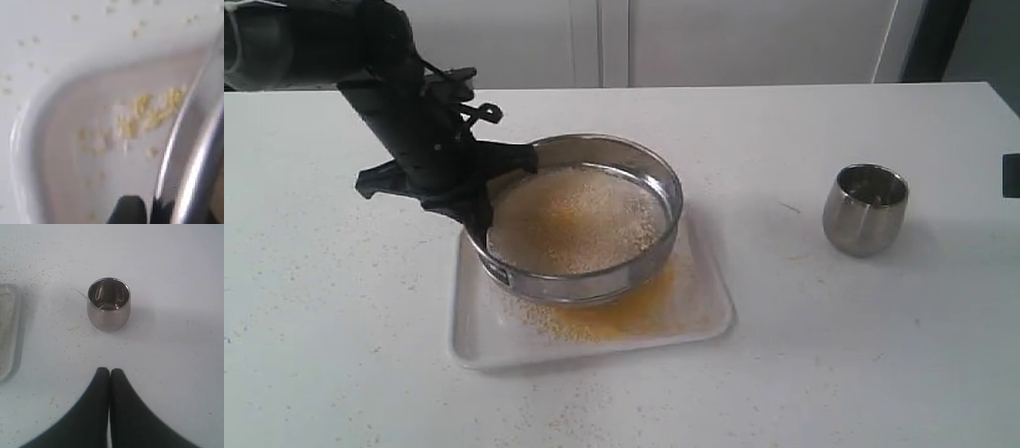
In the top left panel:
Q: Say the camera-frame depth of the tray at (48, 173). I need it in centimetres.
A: 16.1 centimetres
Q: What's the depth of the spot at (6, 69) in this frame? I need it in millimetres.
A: 156 millimetres
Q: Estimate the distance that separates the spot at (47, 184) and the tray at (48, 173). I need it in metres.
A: 0.003 metres
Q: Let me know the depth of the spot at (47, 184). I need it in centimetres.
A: 16.2 centimetres
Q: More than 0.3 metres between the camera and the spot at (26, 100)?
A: No
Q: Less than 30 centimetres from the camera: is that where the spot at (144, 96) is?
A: Yes
